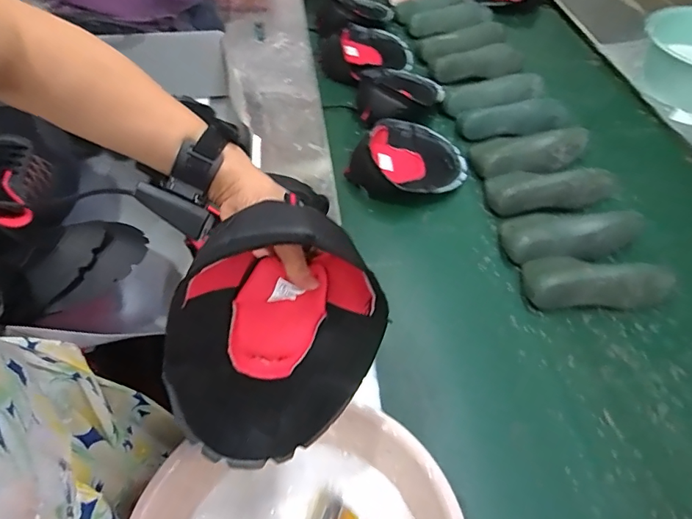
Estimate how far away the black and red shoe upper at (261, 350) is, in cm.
40.7
